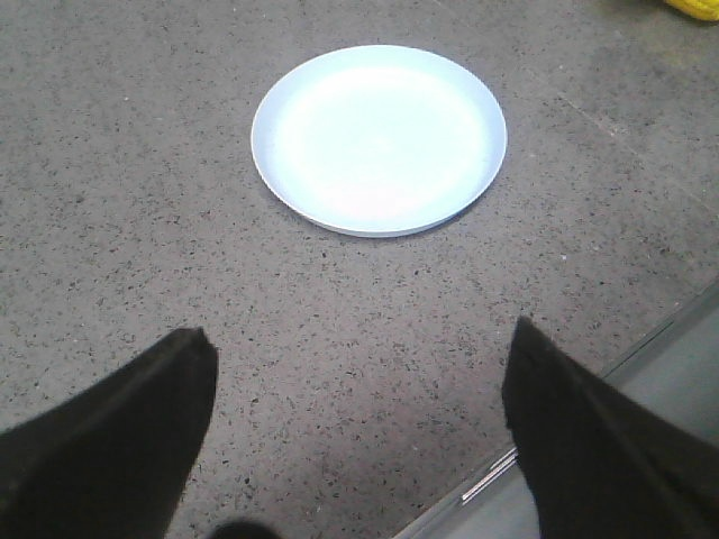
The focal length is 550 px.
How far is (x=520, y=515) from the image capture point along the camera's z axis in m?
0.274

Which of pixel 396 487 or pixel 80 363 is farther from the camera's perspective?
pixel 80 363

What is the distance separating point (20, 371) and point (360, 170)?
0.246 m

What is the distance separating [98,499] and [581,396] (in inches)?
2.85

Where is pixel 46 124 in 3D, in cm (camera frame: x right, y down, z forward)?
(-24.7, -9.5, 43.8)

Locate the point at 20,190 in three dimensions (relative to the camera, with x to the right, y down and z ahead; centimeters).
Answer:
(-24.5, -3.9, 40.1)

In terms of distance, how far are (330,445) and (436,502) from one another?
6.1cm

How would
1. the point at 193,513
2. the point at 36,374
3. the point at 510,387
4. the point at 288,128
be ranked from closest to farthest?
1. the point at 510,387
2. the point at 193,513
3. the point at 36,374
4. the point at 288,128

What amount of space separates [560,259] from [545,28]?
0.789ft

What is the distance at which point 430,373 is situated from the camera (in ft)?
1.039

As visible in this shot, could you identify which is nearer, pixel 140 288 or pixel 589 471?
pixel 589 471

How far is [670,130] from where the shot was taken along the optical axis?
415 mm

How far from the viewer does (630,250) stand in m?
0.358

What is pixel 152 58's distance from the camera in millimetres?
479

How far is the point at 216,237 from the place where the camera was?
373mm

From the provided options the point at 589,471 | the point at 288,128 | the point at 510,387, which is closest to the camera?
the point at 589,471

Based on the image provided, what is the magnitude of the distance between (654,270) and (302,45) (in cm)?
33.1

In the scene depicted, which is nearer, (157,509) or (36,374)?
(157,509)

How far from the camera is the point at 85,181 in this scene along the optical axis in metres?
0.404

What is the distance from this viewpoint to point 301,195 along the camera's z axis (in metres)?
0.380

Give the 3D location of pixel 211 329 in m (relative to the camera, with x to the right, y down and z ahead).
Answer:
(-0.090, 0.052, 0.336)

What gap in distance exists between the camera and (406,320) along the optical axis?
33.6 cm

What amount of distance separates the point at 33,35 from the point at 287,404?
426 millimetres
